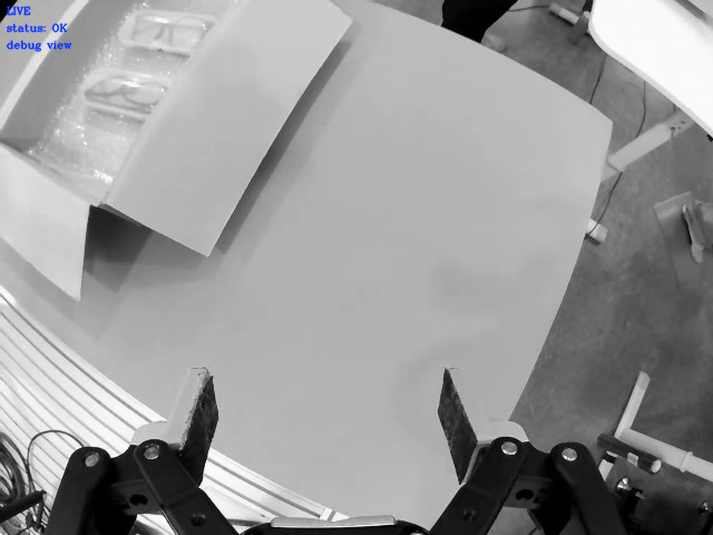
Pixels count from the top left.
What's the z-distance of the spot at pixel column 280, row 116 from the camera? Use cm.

~41.4 centimetres

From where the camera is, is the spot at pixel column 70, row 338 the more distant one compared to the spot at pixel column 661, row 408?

no

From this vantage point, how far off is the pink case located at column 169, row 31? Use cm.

~43.5 centimetres

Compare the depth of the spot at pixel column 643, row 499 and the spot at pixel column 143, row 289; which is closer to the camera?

the spot at pixel column 143, row 289

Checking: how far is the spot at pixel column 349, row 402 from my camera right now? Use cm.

~41.7 centimetres

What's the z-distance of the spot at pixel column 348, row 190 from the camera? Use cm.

~43.8 centimetres

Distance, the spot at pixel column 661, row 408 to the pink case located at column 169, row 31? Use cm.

~189.8 centimetres

